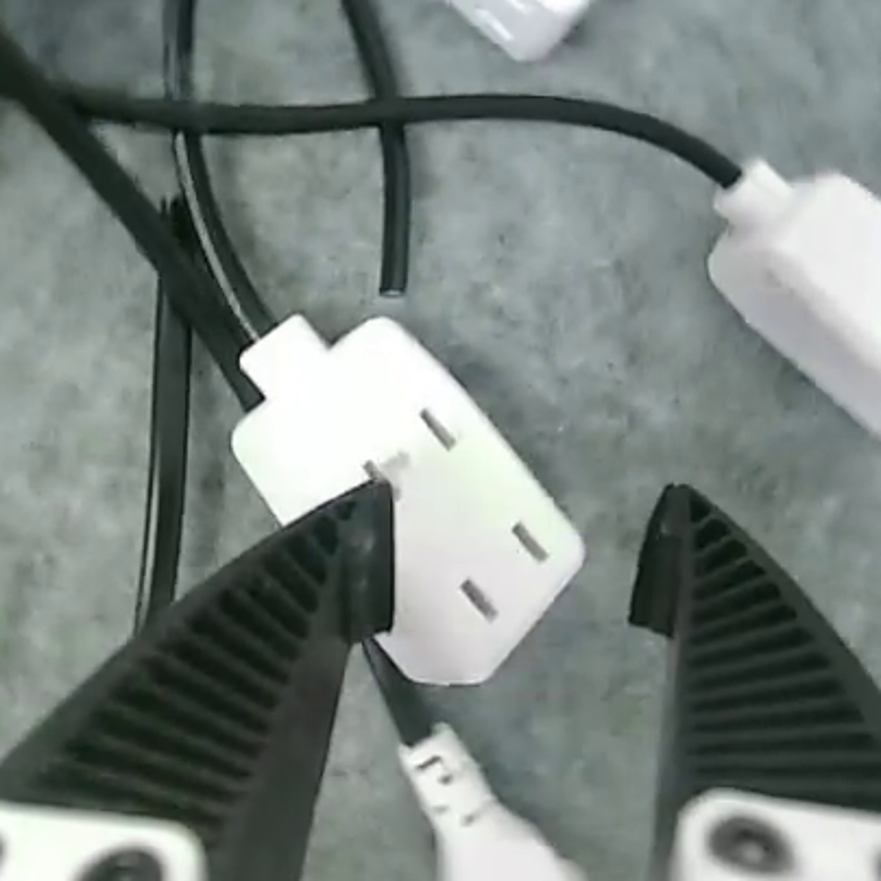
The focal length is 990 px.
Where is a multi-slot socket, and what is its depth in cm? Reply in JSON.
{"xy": [428, 467], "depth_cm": 14.6}
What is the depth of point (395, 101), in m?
0.17
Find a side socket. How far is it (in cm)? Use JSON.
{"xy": [875, 306], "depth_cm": 16.1}
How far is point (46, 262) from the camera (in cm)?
16.3
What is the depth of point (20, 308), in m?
0.16
